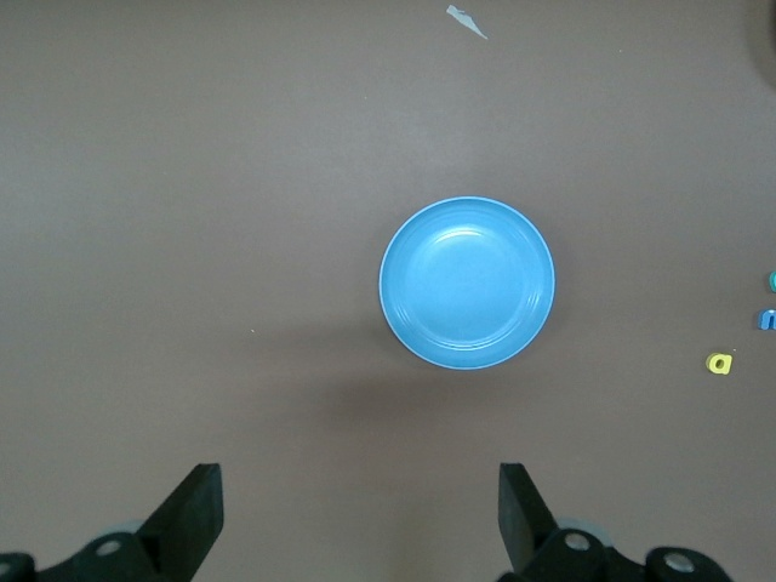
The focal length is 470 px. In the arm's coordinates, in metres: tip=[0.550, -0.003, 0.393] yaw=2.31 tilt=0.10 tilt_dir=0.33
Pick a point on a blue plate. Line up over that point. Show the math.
Blue plate: at (467, 283)
Going straight down, the gripper lands at: (396, 290)
Gap right in the picture: about 0.083 m
Gap up in the picture: about 0.005 m
Picture right, in the arm's axes = (cos(yaw), sin(yaw)) = (cos(2.31), sin(2.31)) = (-0.674, 0.739)
Picture up, in the arm's axes = (-sin(yaw), cos(yaw)) = (-0.739, -0.674)
Move = gap right * picture right + gap up * picture up = 0.083 * (-0.674, 0.739) + 0.005 * (-0.739, -0.674) = (-0.060, 0.058) m
New position = tip + move = (0.550, -0.003) + (-0.060, 0.058) = (0.490, 0.055) m
Distance to move = sqrt((-0.060)^2 + 0.058^2) = 0.083 m
Already lined up (within 0.02 m)? 0.083 >= 0.02, so no
